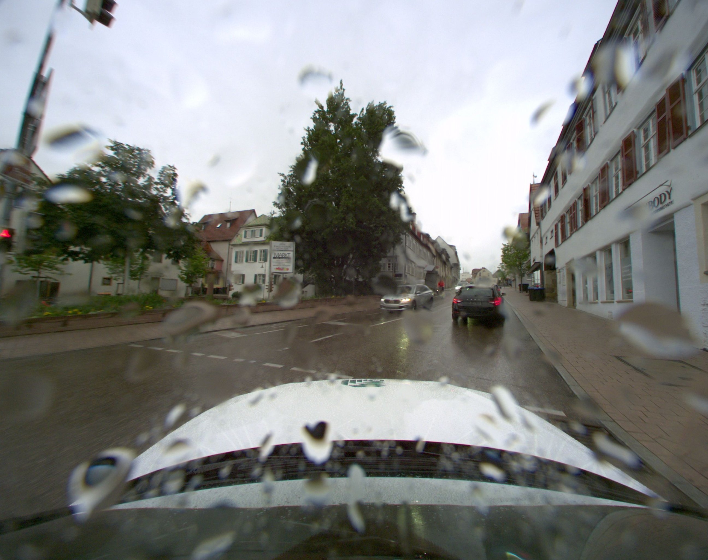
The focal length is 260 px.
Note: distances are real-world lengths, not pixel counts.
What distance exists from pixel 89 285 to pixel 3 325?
17.3 meters

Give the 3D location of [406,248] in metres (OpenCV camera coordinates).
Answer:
(5.18, -3.20, 29.17)

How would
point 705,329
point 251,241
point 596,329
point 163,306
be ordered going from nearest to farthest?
1. point 705,329
2. point 596,329
3. point 163,306
4. point 251,241

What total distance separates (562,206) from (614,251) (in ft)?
23.9

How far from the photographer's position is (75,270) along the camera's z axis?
20.1 metres

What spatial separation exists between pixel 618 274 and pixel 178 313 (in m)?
16.3

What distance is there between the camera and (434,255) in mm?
45353

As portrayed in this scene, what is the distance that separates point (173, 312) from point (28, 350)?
13.6 feet

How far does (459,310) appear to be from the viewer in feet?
29.5

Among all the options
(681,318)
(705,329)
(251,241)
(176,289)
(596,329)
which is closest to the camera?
(705,329)

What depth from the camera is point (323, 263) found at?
842 inches

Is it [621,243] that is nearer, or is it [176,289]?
[621,243]

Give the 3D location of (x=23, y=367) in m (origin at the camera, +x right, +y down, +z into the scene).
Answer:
(-5.99, 1.58, 4.73)

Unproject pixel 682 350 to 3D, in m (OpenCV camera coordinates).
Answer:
(6.75, 1.48, 5.52)

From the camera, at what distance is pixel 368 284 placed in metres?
24.5

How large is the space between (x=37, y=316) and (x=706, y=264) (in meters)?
18.0

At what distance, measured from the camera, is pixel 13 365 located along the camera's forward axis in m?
5.02

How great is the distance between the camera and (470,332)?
331 inches

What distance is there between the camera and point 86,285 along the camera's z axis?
2046 centimetres

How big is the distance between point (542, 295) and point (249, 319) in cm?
2119

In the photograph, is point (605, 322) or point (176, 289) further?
point (176, 289)

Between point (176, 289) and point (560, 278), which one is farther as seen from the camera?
point (176, 289)

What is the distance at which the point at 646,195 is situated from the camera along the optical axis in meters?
7.37
